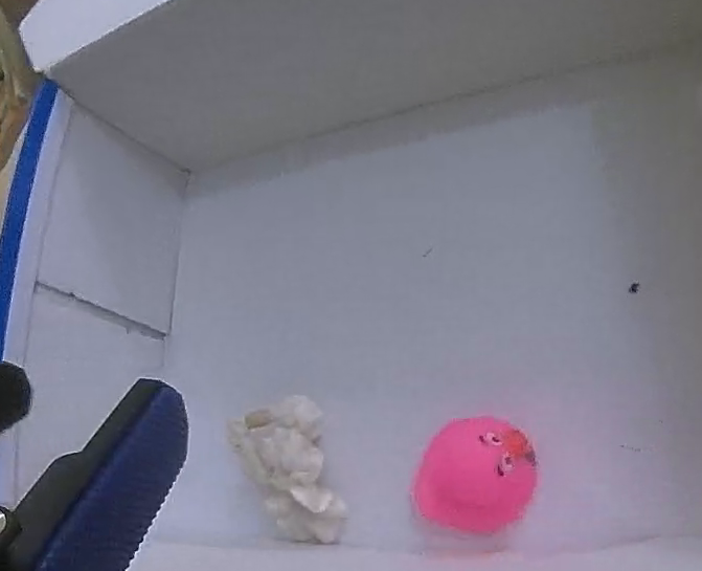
measured depth of the pink rubber duck at (x=476, y=470) (cm) = 21.8
viewer distance to point (x=271, y=93) (cm) = 32.0
camera-to-cream fluffy scrunchie at (x=290, y=465) distance (cm) = 27.3
point (x=543, y=167) depth from viewpoint (cm) = 27.7
